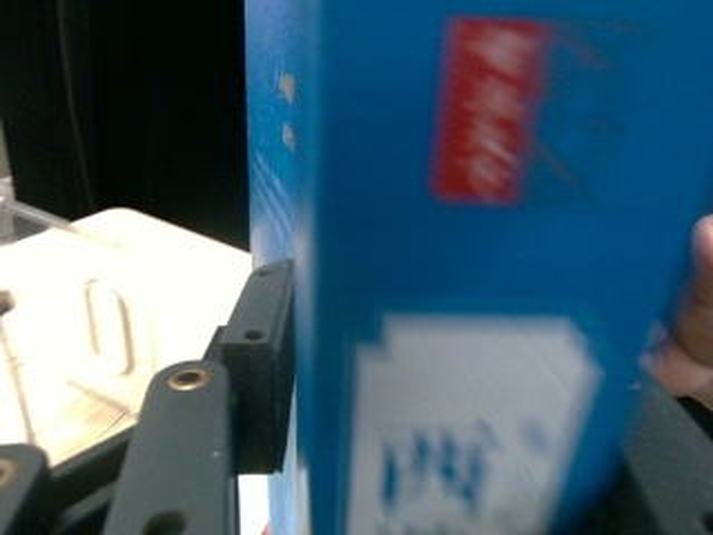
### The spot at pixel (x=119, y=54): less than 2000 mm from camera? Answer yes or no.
Yes.

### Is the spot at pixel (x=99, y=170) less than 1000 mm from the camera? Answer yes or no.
No.

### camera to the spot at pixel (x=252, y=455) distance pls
81 mm.

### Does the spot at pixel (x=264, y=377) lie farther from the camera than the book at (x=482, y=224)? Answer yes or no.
Yes.

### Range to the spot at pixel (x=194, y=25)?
1153 mm.

